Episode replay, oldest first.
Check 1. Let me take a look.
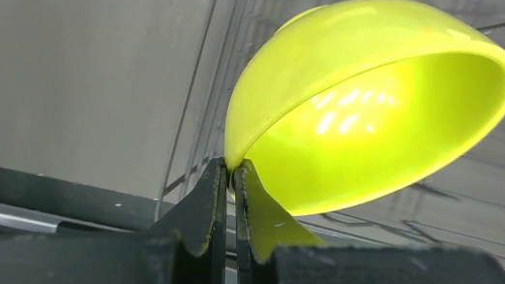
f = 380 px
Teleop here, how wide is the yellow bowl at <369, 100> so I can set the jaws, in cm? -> Around 9.1 cm.
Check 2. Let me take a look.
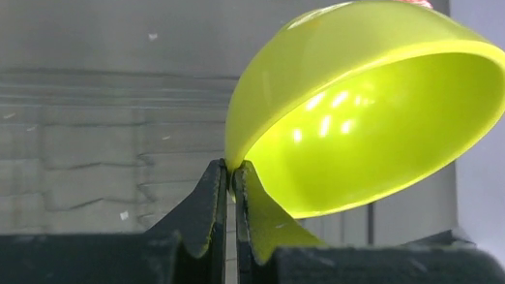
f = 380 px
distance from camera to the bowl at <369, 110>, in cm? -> Around 18.9 cm.
